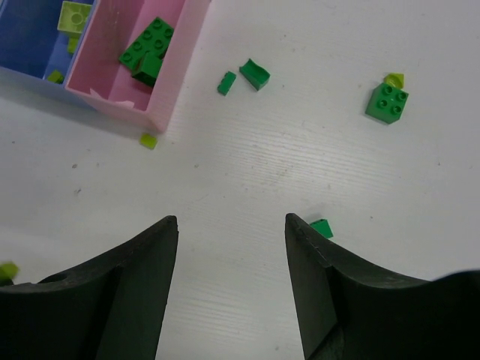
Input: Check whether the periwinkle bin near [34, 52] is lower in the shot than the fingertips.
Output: no
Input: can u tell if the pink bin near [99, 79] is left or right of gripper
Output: left
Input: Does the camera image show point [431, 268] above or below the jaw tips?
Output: below
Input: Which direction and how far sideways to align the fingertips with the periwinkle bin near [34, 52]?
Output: left 20.3 cm
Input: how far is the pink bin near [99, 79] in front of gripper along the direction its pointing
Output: 18.4 cm
